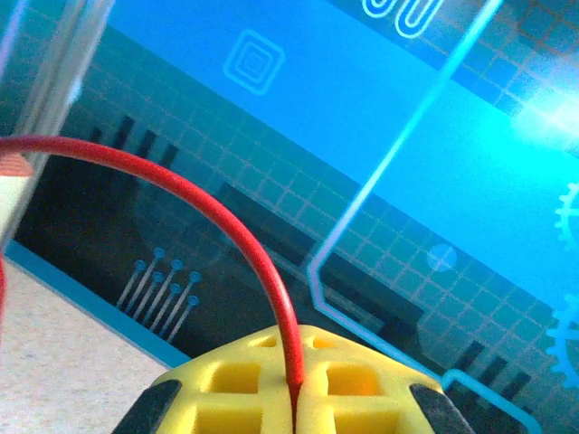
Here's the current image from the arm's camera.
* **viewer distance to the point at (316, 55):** 505 millimeters
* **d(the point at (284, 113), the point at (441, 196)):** 262 millimeters
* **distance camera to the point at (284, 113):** 527 millimeters
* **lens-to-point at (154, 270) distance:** 603 millimeters
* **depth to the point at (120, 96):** 558 millimeters
